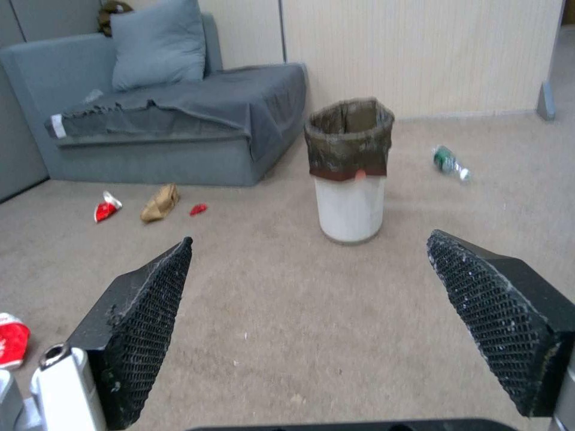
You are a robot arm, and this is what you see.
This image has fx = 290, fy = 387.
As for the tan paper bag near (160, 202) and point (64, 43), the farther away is point (64, 43).
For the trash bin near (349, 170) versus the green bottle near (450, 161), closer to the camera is the trash bin.
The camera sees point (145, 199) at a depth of 1.24 m.
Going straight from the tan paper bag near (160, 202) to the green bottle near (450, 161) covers 1.05 m.
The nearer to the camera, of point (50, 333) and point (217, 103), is point (50, 333).
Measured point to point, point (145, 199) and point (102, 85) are 0.84 m apart.
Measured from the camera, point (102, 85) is 1.69 m away.
